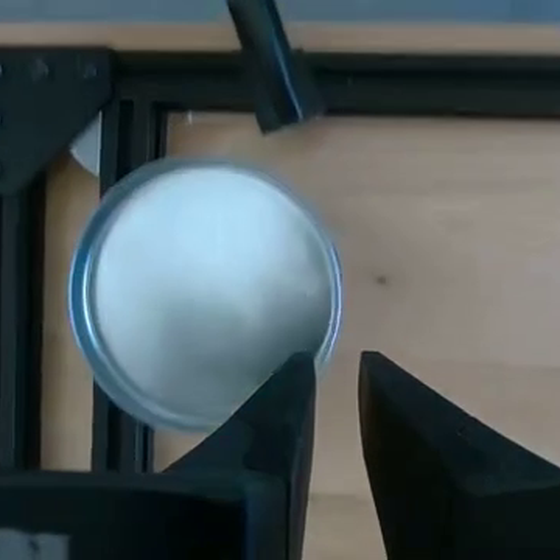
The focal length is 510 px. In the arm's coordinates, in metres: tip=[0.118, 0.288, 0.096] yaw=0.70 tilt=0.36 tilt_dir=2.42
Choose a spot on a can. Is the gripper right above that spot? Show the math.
Can: at (204, 287)
Spot straight below the gripper: (325, 332)
Error right in the picture ≈ -0.031 m
Error up in the picture ≈ 0.019 m
Picture right, in the arm's axes = (cos(yaw), sin(yaw)) = (cos(0.70), sin(0.70)) = (0.765, 0.644)
Picture up, in the arm's axes = (-sin(yaw), cos(yaw)) = (-0.644, 0.765)
Move = error right × picture right + error up × picture up = -0.031 × (0.765, 0.644) + 0.019 × (-0.644, 0.765) = (-0.036, -0.005) m
New position = tip + move = (0.118, 0.288) + (-0.036, -0.005) = (0.082, 0.283) m
Length of the move = √((-0.036)² + (-0.005)²) = 0.036 m
Lined up (within 0.02 m)? 0.036 ≥ 0.02, so no
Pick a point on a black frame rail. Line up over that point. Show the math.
Black frame rail: at (44, 87)
Spot straight below the gripper: (325, 332)
Error right in the picture ≈ -0.111 m
Error up in the picture ≈ 0.098 m
Picture right, in the arm's axes = (cos(yaw), sin(yaw)) = (cos(0.70), sin(0.70)) = (0.765, 0.644)
Picture up, in the arm's axes = (-sin(yaw), cos(yaw)) = (-0.644, 0.765)
Move = error right × picture right + error up × picture up = -0.111 × (0.765, 0.644) + 0.098 × (-0.644, 0.765) = (-0.148, 0.003) m
New position = tip + move = (0.118, 0.288) + (-0.148, 0.003) = (-0.030, 0.291) m
Length of the move = √((-0.148)² + 0.003²) = 0.148 m
Already lined up (within 0.02 m)? 0.148 ≥ 0.02, so no
